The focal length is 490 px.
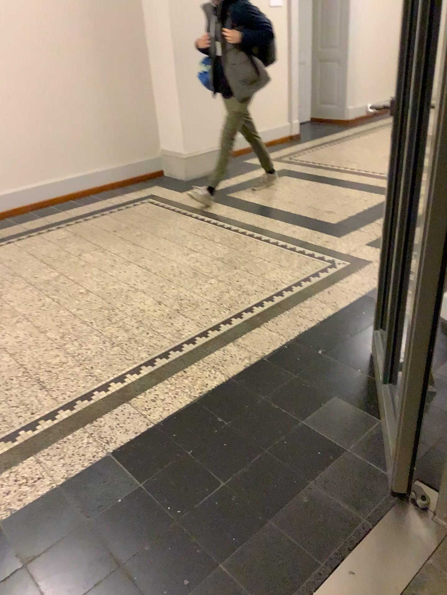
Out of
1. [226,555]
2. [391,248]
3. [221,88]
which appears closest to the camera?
[226,555]

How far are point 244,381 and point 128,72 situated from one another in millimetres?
3790

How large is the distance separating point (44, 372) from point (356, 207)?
9.34 feet

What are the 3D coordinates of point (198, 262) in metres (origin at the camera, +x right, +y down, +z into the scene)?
(-0.16, -0.19, 3.31)

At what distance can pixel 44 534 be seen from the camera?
1522 millimetres

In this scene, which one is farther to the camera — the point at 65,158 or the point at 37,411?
the point at 65,158

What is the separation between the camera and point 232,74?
158 inches

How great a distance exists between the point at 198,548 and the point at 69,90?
4.10 m

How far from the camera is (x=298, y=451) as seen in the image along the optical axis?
1758 mm

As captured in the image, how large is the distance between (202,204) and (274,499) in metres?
3.14

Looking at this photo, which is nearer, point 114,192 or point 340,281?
point 340,281

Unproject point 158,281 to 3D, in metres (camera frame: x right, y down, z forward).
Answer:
(-0.40, -0.06, 3.11)

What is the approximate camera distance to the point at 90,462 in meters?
1.78

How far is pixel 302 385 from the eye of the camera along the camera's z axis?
2.08m

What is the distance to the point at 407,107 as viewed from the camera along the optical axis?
145cm

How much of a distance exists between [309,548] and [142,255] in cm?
243

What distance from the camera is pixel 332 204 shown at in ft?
13.7

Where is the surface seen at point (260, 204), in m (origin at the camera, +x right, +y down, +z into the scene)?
(0.33, -0.74, 4.23)

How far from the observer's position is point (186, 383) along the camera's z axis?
84.8 inches

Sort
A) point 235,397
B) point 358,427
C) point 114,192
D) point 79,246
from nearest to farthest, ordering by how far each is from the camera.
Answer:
point 358,427 < point 235,397 < point 79,246 < point 114,192

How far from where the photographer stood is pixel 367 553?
1392 mm

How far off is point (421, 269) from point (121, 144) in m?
4.36

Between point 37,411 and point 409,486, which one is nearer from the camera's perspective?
point 409,486
